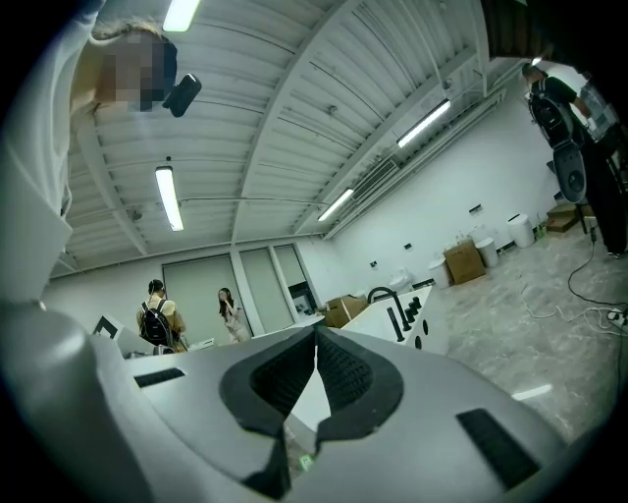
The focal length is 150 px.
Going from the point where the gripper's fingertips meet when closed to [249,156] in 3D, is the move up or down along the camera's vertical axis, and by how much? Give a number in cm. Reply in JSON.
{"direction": "up", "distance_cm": 129.1}

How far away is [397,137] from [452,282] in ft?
9.825

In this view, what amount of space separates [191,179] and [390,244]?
4393mm

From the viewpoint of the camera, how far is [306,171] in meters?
2.443

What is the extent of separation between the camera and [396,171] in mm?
2888

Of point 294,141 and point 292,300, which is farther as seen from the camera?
point 292,300

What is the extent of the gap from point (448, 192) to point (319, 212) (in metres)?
3.195

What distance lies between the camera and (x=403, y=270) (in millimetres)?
3291

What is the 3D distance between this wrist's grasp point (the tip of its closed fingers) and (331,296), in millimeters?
4331

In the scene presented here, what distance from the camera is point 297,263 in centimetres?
435.3

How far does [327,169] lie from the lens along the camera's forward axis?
2.579 metres

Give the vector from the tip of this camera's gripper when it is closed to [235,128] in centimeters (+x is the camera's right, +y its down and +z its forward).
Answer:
(-91.7, -147.9, 117.1)

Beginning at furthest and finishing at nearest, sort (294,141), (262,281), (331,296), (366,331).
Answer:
(331,296)
(262,281)
(294,141)
(366,331)

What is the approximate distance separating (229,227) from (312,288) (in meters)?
2.665

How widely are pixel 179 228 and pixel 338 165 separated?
2.929 metres

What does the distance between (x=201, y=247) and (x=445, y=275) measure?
4.938m

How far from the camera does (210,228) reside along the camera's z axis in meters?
2.699

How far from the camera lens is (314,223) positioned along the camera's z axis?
14.469 ft

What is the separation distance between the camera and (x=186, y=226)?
2.281 meters

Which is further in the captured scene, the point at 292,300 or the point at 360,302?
the point at 292,300

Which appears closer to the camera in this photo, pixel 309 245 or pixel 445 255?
pixel 445 255

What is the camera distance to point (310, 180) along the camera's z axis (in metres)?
2.706

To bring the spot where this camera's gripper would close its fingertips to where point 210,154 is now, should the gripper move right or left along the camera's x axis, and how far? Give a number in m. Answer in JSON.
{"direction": "left", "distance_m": 1.319}

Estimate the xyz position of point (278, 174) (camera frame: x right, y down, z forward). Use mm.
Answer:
(-636, -1296, 2252)

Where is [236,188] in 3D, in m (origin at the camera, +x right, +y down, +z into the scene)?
(-1.298, -1.050, 2.138)

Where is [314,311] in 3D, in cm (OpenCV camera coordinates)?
(-5.6, 167.7, 400.1)

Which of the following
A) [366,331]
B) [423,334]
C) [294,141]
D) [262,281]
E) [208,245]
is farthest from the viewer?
[262,281]
